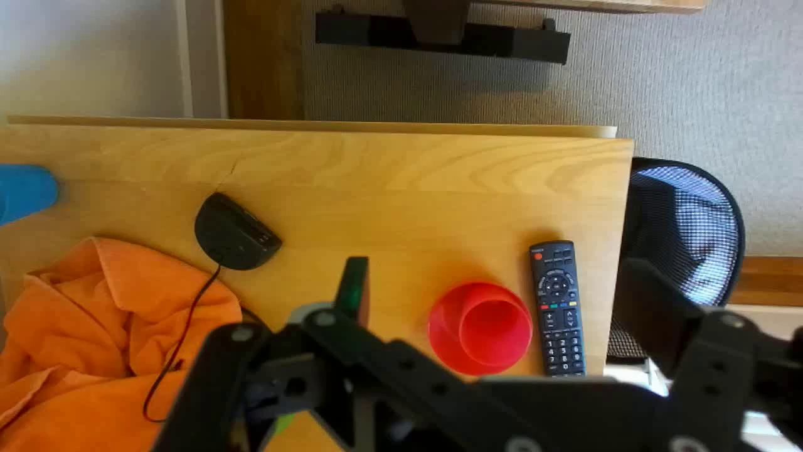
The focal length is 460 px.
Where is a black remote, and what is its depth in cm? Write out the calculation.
Pixel: (559, 307)
Opposite edges: (538, 311), (579, 307)
Size in pixels = √((579 − 538)² + (311 − 307)²) = 41 px
Actual size ≈ 4.8 cm
Distance from the camera = focal length × actual size / size in pixels = 460 × 4.8 / 41 = 53.9 cm
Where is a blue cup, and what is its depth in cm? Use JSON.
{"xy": [27, 190], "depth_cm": 53.9}
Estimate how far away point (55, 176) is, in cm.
59.3
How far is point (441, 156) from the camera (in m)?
0.538
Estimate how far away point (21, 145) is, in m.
0.588
